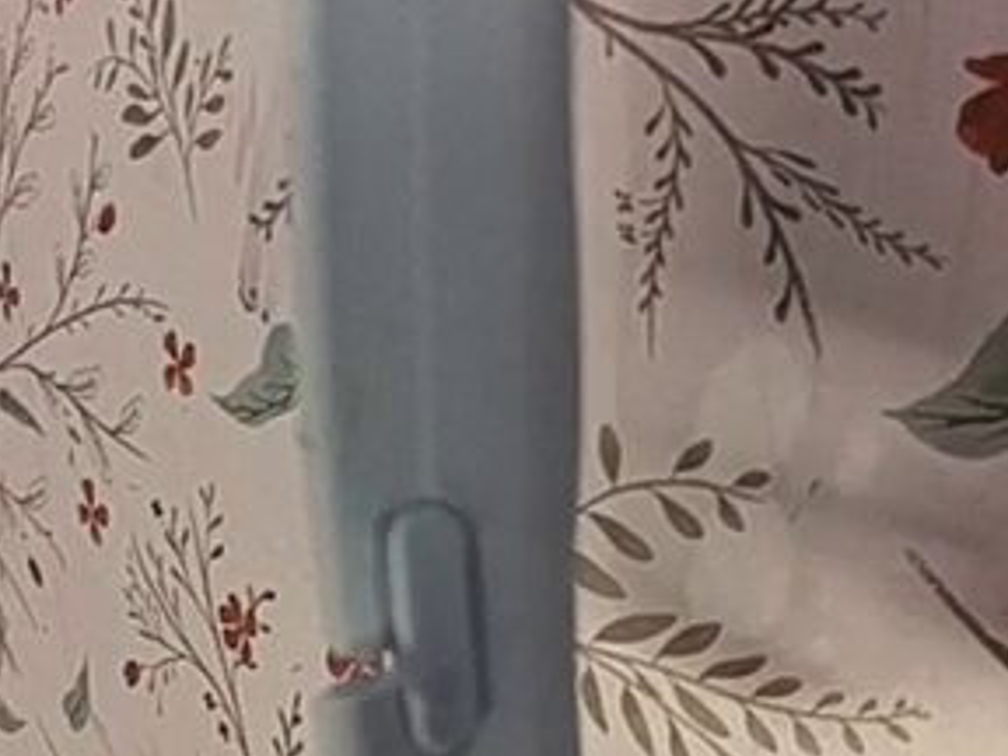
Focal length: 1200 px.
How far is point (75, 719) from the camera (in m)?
0.27
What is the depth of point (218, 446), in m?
0.21
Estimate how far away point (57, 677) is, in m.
0.27
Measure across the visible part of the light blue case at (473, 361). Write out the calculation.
True size: about 1.1 cm
Edge pixels: (314, 367), (577, 358)
Size in the image = sqrt((577 - 314)^2 + (367 - 358)^2) = 263 px
